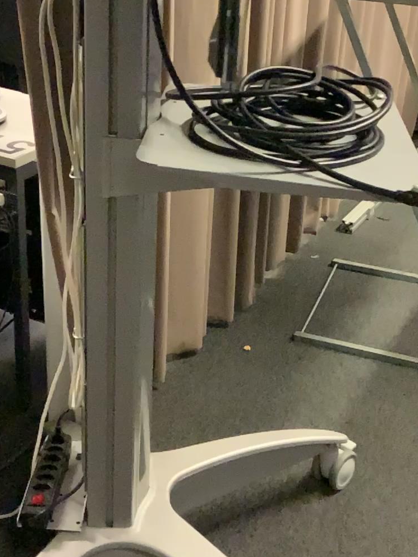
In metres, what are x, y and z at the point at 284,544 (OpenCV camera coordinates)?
(0.17, 0.60, 2.06)

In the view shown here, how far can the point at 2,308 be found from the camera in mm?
2431

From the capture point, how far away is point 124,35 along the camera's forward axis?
1313 mm

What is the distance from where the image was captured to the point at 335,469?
2220 millimetres

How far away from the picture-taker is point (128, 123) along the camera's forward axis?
1374 millimetres

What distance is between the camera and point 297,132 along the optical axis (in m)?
1.39

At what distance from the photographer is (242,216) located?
9.43 ft

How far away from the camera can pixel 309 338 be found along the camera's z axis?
2865 mm

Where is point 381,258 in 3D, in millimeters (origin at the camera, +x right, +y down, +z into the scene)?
(643, -75, 3341)

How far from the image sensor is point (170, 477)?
190 cm

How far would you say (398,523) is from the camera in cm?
214

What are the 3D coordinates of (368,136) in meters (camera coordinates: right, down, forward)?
(0.25, -0.22, 1.37)

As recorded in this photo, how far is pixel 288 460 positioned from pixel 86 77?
1146 mm
